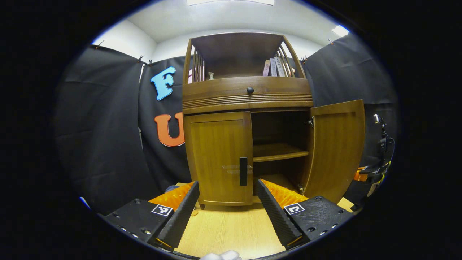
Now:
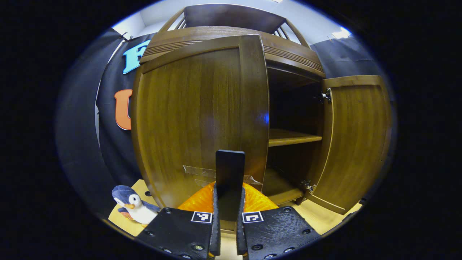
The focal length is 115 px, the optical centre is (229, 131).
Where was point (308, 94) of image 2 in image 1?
[302, 118]
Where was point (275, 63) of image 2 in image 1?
[267, 108]
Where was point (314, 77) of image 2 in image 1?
[302, 108]
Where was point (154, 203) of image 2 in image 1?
hidden
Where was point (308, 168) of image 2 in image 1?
[301, 174]
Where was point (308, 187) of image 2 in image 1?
[301, 188]
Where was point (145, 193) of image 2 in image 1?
hidden
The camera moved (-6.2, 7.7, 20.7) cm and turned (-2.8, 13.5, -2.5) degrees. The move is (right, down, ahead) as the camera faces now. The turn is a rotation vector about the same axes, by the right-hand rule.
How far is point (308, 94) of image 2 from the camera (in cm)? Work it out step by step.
In image 1: (302, 118)
Lens distortion: too large to triangulate
Depth by eye ≈ 33.2 cm
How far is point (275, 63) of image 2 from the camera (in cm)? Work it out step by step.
In image 1: (267, 108)
Lens distortion: too large to triangulate
Depth by eye ≈ 22.2 cm
